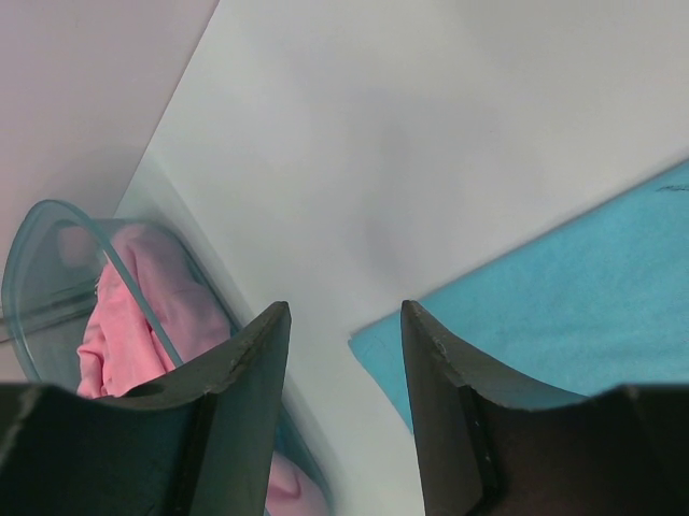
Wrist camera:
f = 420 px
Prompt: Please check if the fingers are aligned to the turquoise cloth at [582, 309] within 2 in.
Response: No.

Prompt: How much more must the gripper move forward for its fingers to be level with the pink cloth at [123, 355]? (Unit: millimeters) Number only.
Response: 55

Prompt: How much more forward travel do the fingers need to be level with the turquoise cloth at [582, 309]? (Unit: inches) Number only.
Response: 0.7

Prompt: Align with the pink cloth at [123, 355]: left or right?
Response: left

